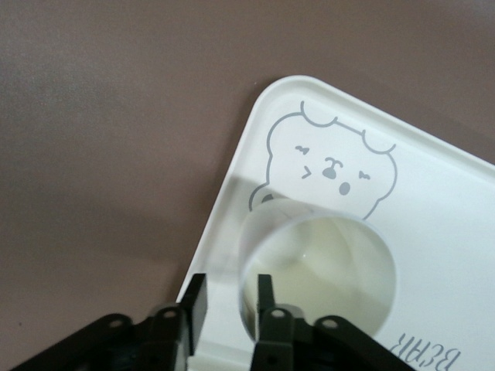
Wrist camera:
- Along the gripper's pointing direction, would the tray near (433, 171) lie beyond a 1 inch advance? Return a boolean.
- true
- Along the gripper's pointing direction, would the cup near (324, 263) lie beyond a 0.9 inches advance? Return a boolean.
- true
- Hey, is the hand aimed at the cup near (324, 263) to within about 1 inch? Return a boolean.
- false
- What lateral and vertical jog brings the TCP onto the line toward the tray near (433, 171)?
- right by 5.7 inches, up by 2.8 inches
